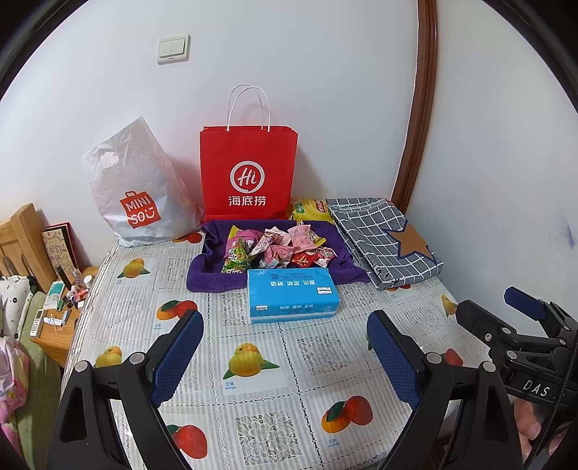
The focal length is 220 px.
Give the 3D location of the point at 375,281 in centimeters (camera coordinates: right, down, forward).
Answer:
(20.8, 6.8, 47.8)

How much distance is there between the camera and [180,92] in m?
0.430

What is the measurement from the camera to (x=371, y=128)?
0.618 meters

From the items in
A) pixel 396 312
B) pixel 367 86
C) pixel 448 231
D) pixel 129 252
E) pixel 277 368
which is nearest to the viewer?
pixel 277 368

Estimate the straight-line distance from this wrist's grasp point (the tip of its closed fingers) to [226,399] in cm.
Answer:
23.4

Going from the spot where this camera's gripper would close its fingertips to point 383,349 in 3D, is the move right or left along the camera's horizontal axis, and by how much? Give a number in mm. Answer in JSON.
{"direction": "right", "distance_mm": 47}

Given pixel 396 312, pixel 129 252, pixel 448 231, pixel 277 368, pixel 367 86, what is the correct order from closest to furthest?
pixel 277 368 → pixel 396 312 → pixel 129 252 → pixel 367 86 → pixel 448 231

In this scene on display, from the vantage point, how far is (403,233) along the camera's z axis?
61.6 centimetres

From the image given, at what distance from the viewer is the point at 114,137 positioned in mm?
289

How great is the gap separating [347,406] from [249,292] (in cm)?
24.4

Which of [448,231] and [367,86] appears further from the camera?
[448,231]

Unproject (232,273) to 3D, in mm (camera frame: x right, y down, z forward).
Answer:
(-101, 42, 417)

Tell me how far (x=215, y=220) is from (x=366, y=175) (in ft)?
1.753

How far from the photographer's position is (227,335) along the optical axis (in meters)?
0.349

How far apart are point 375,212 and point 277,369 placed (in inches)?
21.98

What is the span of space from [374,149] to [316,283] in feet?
1.825

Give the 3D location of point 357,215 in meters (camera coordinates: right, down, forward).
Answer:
(0.225, -0.111, 0.657)

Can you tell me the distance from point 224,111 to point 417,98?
0.651 metres

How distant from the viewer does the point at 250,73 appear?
448mm

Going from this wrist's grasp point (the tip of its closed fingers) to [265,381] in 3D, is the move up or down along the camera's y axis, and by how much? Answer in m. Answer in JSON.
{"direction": "down", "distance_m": 0.159}

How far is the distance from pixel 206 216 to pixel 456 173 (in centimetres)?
76.5

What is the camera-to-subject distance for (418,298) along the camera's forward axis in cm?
45.5

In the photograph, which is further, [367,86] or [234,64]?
[367,86]

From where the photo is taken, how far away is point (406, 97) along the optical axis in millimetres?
556

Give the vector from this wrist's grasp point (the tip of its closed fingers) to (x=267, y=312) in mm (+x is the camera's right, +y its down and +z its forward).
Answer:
(-29, 66, 226)

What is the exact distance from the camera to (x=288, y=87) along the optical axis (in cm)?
49.6

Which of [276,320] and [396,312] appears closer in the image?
[276,320]
